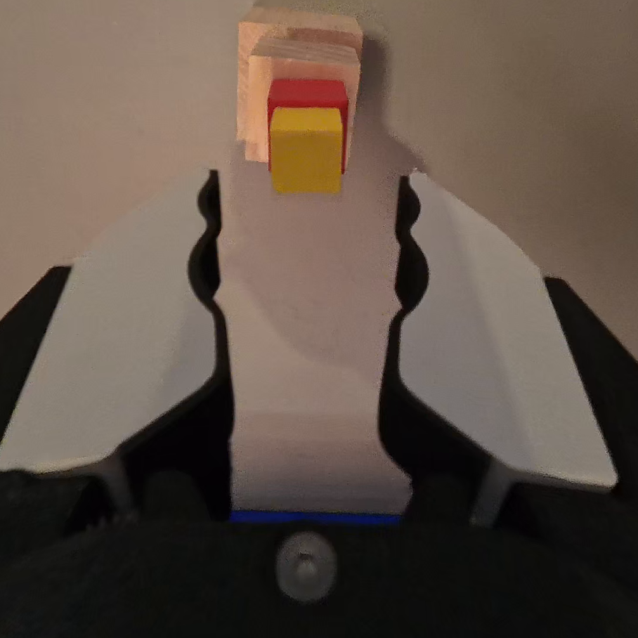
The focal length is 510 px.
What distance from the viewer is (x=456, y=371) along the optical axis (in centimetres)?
7.7

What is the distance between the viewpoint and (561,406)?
74mm

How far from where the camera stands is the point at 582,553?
0.201 feet

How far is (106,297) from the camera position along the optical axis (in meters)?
0.085

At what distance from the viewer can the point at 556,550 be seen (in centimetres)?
6.1

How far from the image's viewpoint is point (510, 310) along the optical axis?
3.40 inches

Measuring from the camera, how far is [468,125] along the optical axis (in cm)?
26.1

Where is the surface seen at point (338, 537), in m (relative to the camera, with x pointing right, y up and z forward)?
(0.002, -0.021, 0.057)

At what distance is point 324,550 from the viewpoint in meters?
0.057

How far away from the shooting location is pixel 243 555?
5.6 cm
